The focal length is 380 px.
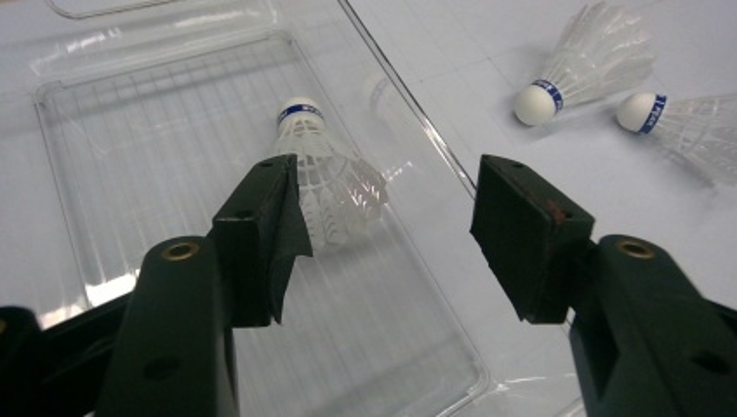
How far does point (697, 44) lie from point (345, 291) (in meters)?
0.366

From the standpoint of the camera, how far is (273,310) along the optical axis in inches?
3.35

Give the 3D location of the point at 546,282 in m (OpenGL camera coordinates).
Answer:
(0.039, -0.016, -0.082)

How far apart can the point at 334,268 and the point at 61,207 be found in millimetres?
140

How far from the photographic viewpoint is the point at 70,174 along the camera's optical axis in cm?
19.5

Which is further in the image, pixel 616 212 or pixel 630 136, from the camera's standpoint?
pixel 630 136

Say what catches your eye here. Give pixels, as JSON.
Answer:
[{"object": "clear ribbed plastic tray", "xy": [172, 157]}, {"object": "white feathered shuttlecock", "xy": [325, 178]}]

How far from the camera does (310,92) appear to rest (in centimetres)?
23.9

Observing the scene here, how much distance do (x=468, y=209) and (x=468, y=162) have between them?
0.033 m

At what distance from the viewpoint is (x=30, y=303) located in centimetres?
16.9

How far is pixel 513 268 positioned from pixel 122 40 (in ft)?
0.879

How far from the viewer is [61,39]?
23.0 cm

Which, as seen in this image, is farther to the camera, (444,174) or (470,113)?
(470,113)

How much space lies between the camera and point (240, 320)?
0.273 ft

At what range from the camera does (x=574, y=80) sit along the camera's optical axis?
23.4 cm

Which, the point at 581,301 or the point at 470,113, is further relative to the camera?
the point at 470,113

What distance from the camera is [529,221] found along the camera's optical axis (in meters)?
0.086

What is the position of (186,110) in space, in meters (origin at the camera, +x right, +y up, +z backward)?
(-0.107, 0.058, -0.221)
